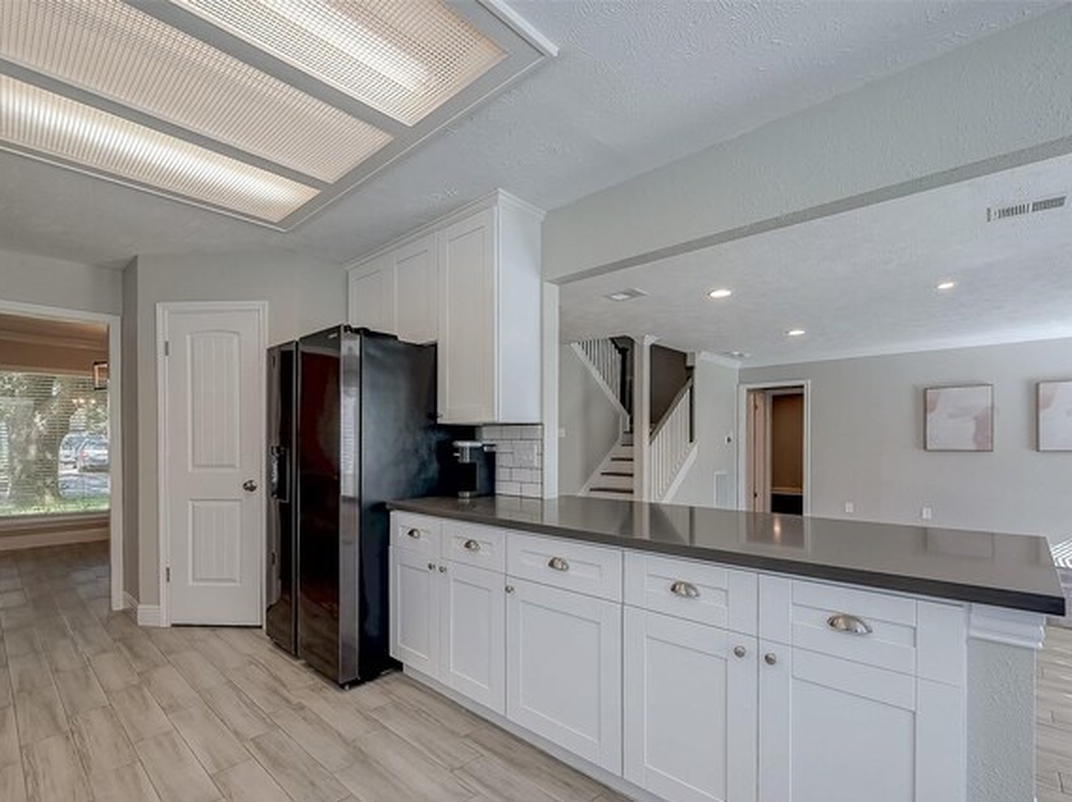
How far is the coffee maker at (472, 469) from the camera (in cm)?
301.0
